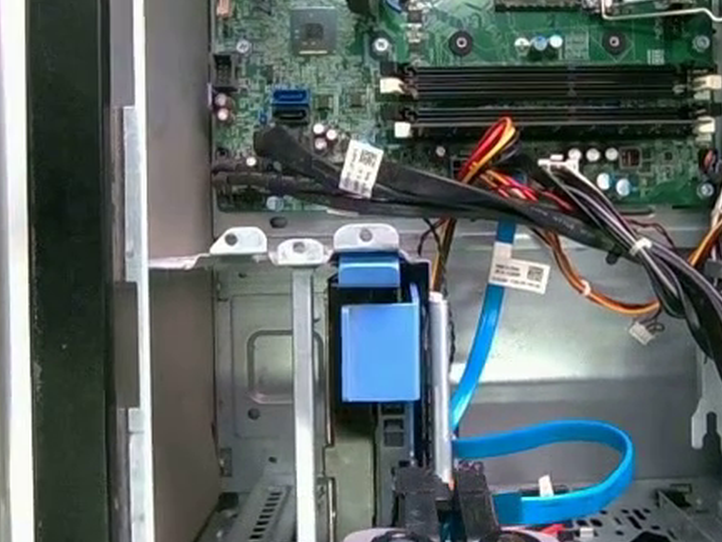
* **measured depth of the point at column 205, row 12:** 12.2 inches
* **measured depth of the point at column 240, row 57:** 12.3 inches
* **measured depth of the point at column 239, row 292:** 13.1 inches
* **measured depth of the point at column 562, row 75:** 12.0 inches
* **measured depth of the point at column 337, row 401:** 7.3 inches
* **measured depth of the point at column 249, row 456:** 13.3 inches
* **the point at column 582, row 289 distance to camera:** 12.2 inches
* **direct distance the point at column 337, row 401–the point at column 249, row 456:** 6.7 inches
